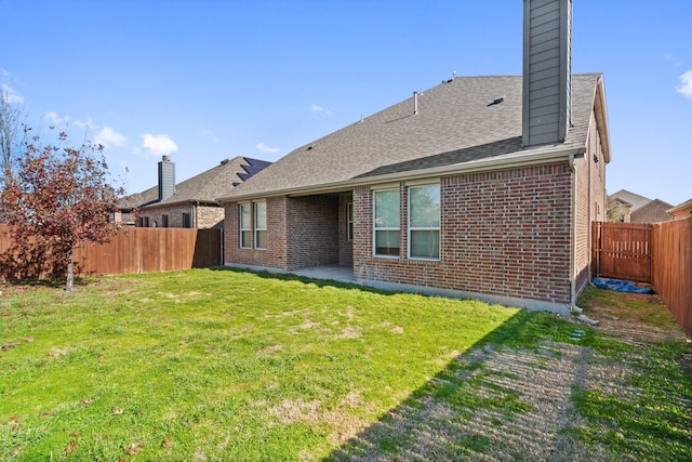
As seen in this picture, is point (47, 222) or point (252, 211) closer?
point (47, 222)

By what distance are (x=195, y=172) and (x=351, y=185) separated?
1868 centimetres

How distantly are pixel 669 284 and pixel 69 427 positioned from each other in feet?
31.5

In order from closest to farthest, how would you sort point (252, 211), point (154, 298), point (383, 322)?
point (383, 322) < point (154, 298) < point (252, 211)

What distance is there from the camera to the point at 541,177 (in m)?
6.16

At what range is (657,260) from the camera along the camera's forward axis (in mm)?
8055

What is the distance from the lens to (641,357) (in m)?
4.12

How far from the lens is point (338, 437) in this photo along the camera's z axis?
8.43ft

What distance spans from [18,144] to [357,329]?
22.5 m

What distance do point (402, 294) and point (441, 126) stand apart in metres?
5.48

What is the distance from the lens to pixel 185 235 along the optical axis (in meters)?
14.6

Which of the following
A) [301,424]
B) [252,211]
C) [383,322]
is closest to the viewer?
[301,424]

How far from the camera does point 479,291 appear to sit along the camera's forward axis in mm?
6938

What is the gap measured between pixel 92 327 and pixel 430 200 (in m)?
7.34

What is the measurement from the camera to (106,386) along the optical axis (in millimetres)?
3383

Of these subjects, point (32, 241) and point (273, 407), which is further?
point (32, 241)

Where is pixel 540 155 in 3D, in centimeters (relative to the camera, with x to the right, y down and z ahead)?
(362, -141, 597)

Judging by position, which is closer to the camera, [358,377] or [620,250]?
[358,377]

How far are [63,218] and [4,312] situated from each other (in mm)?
2945

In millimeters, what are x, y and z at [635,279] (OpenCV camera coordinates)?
(8608, 1448, 9523)

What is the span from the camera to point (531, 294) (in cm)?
628

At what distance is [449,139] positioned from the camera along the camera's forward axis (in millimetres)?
8805

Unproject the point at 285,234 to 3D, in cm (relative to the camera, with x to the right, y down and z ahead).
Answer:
(-215, 12, 1148)
